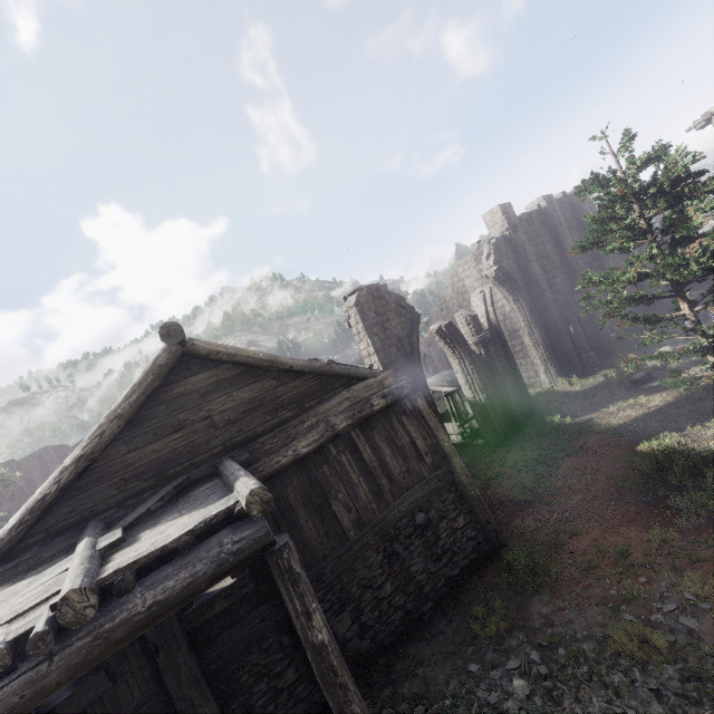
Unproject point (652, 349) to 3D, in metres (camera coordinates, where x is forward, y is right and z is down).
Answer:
(20.86, 17.24, -0.42)

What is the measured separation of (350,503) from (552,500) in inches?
252

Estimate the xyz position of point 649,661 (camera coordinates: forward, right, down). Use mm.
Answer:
(5332, 4374, 4541)

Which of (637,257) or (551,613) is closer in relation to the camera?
(551,613)

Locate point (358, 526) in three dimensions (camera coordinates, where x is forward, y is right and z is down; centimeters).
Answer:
(798, 4, 378)

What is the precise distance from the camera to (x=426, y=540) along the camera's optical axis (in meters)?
8.59

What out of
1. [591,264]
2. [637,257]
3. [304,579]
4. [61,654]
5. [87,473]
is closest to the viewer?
[61,654]

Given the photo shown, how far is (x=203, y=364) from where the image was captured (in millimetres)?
7273

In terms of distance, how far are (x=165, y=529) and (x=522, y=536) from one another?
8.59 m

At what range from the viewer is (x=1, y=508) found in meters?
49.3

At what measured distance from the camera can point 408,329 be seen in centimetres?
1413

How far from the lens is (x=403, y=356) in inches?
532

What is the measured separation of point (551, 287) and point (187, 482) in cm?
2411

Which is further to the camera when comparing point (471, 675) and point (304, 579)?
point (471, 675)

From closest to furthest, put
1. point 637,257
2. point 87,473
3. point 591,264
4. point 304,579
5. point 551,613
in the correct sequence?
point 304,579 < point 87,473 < point 551,613 < point 637,257 < point 591,264

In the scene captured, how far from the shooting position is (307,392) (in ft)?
27.1

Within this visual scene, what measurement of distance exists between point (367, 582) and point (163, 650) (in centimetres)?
391

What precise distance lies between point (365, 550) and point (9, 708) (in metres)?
5.65

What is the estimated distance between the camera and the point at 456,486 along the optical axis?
9.29 metres

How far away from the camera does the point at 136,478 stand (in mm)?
6574

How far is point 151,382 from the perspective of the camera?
6648mm

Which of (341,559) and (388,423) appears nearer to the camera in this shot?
(341,559)

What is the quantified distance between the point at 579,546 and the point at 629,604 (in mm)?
1870
